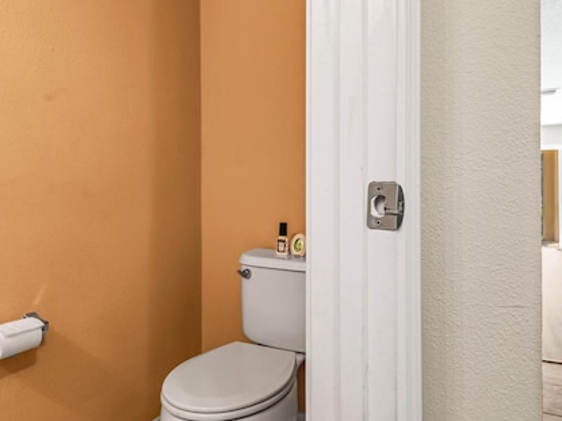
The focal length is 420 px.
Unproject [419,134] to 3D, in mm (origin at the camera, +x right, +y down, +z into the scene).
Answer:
(214, -117, 629)

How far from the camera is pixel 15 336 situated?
1189 millimetres

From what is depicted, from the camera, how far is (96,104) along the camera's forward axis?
1510 mm

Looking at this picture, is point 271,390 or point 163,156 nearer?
point 271,390

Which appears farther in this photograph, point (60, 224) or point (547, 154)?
point (547, 154)

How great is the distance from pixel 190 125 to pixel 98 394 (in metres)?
1.13

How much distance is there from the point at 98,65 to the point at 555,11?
283cm

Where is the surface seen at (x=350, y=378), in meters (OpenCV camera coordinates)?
(0.11, 0.26, 0.64)

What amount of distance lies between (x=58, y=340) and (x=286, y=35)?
142 cm

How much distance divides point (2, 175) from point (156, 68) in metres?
0.74

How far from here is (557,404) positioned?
6.83 ft

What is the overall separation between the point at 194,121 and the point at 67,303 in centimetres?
93

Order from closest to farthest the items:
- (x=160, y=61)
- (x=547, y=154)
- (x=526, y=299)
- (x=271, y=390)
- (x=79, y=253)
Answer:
(x=526, y=299) < (x=271, y=390) < (x=79, y=253) < (x=160, y=61) < (x=547, y=154)

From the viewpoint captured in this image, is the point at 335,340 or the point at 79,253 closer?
the point at 335,340

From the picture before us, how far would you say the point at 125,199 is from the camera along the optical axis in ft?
5.34

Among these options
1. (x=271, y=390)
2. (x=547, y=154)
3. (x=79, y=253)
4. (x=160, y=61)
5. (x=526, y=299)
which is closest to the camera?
(x=526, y=299)

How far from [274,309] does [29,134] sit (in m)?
1.01

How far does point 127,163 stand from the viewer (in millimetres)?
1629

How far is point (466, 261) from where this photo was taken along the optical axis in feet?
2.09

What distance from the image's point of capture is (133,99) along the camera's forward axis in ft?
5.39

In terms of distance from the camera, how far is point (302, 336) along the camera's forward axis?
5.12 feet

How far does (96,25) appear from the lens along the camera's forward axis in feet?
4.94

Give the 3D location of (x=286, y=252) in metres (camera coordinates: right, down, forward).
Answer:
(0.03, 0.17, 1.70)
